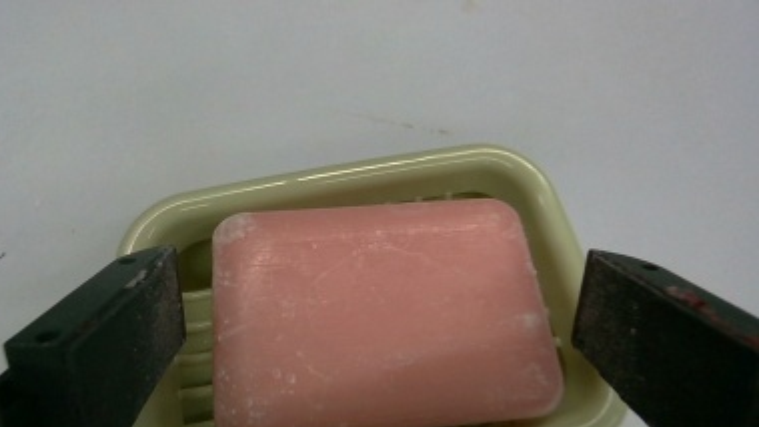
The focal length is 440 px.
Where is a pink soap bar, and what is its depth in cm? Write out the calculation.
Location: (383, 333)
Opposite edges: (215, 333), (545, 312)
Span in the image = sqrt((545 - 215)**2 + (333 - 312)**2) = 331 px
Real span ~ 7.3 cm
Distance from the camera = focal length * real span / span in the image = 440 * 7.3 / 331 = 9.7 cm
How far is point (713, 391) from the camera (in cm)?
6.3
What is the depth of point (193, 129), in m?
0.16
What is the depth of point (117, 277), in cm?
7.8
